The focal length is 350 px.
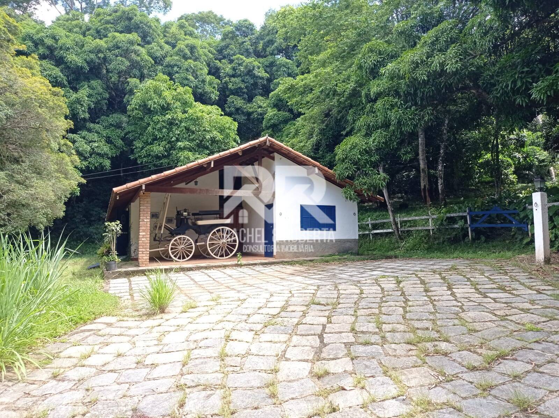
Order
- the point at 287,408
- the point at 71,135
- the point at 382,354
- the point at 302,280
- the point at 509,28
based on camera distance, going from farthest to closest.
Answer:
the point at 71,135 → the point at 509,28 → the point at 302,280 → the point at 382,354 → the point at 287,408

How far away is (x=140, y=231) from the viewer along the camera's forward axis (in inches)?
331

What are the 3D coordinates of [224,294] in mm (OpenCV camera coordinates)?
(-798, 1238, 5070)

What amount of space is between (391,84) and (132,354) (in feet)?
28.2

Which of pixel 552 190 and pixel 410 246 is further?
pixel 410 246

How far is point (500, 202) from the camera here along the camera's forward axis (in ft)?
32.6

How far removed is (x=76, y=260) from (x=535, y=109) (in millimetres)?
14445

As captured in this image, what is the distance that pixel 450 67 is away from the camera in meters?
7.57

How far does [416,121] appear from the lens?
8.91 m

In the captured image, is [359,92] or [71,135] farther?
[71,135]

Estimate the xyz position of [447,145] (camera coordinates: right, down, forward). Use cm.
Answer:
(613, -232, 1280)

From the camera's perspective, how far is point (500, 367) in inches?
94.6

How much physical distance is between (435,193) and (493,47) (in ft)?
23.7

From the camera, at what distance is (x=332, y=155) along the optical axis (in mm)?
13438

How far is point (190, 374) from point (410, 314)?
7.53 ft

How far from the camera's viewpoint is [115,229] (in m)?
8.15

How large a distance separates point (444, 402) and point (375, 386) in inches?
15.8

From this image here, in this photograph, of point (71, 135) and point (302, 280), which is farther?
point (71, 135)

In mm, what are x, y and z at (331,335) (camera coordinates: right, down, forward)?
(468, 1140, 3158)

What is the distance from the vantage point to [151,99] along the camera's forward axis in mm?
15086

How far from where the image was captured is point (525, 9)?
648cm

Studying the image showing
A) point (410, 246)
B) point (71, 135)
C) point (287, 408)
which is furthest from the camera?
point (71, 135)

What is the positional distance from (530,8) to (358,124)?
4642 millimetres
